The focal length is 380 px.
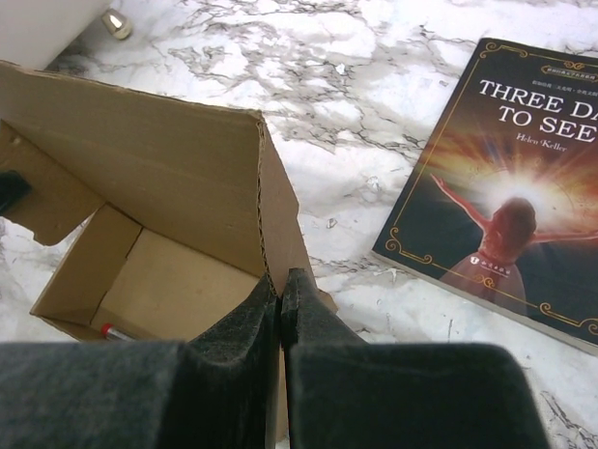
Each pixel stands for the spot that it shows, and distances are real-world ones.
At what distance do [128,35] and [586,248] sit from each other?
1.577 ft

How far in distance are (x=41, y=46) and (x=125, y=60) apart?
3.18 inches

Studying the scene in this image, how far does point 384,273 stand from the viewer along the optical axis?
263 mm

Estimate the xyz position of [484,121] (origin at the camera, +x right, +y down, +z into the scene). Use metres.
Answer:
(0.138, -0.077, 0.281)

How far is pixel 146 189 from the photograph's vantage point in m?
0.206

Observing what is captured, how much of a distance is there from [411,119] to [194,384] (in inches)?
12.06

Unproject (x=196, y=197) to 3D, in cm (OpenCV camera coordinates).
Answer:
(-4.8, -1.3, 18.0)

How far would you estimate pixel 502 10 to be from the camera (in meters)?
0.331

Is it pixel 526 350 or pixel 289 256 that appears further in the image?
pixel 526 350

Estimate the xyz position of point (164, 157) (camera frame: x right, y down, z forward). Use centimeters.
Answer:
(-5.3, -2.6, 15.1)

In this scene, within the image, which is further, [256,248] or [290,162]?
[290,162]

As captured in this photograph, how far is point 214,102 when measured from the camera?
36.1 centimetres

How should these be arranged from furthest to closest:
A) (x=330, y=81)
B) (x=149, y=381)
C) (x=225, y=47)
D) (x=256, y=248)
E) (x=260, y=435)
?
(x=225, y=47)
(x=330, y=81)
(x=256, y=248)
(x=260, y=435)
(x=149, y=381)

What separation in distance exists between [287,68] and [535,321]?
289 mm

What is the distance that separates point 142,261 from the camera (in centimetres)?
31.1

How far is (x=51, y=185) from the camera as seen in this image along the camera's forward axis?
0.232 meters

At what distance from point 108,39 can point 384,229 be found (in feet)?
1.286

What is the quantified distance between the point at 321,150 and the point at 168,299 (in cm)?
17.0

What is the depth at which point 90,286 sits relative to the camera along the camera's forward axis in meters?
0.291

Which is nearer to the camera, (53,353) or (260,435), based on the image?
(53,353)

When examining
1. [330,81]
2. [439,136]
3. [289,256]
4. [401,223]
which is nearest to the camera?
[289,256]

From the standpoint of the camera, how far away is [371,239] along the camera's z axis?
274mm

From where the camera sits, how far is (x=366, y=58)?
342 millimetres
